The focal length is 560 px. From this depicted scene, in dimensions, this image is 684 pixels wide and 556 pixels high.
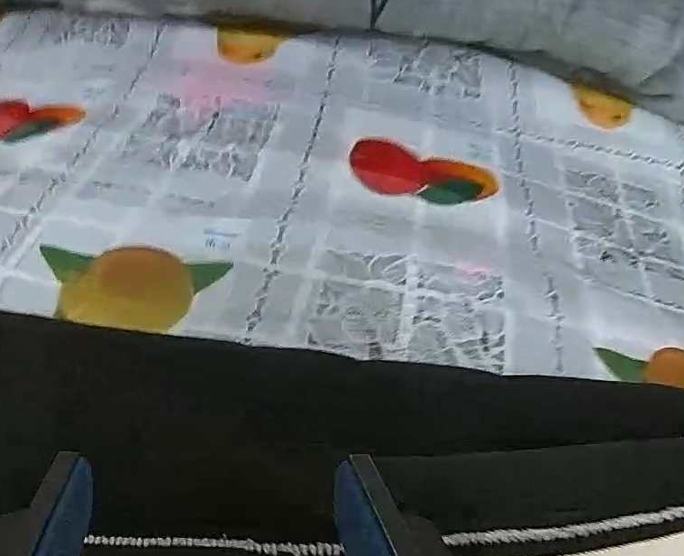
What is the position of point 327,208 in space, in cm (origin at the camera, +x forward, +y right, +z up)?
(26.6, -0.6, 3.3)

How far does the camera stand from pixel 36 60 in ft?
1.111

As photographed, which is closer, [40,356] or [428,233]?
[40,356]

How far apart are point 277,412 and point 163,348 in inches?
1.78

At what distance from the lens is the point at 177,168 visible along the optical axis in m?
0.276

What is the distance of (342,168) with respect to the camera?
0.951 feet

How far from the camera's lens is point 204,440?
15.6 cm

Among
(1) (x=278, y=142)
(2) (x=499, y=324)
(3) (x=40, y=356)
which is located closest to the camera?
(3) (x=40, y=356)

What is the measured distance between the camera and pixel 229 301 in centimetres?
21.8

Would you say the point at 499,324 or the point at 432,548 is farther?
the point at 499,324

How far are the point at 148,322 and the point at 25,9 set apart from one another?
33.7 centimetres

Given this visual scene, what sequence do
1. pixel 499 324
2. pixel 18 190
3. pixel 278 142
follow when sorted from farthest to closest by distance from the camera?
pixel 278 142, pixel 18 190, pixel 499 324

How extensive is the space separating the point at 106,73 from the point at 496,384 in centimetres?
31.0

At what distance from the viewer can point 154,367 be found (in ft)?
0.565

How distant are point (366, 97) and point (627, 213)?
0.175 m

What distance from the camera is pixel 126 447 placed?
15.1 centimetres

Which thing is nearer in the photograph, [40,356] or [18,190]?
[40,356]

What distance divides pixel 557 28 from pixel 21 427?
35.6 cm

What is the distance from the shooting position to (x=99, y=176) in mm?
266

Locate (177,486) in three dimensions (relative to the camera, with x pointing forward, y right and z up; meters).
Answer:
(0.144, -0.045, -0.059)

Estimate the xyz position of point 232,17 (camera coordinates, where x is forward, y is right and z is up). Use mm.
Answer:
(350, -67, 181)

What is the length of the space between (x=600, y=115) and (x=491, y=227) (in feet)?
0.474

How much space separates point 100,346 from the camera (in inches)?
6.89
